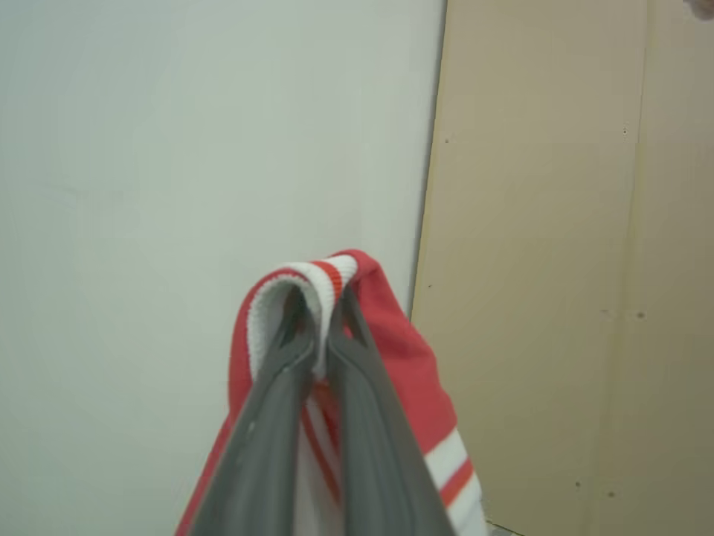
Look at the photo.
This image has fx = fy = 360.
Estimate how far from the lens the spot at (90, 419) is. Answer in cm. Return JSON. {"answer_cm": 43.6}
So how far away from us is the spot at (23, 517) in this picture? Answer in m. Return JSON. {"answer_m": 0.390}
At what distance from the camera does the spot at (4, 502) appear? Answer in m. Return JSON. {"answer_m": 0.374}
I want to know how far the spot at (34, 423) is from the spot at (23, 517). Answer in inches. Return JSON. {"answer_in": 5.1}
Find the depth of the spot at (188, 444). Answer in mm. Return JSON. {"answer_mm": 506}
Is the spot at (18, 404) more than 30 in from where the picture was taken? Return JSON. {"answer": false}
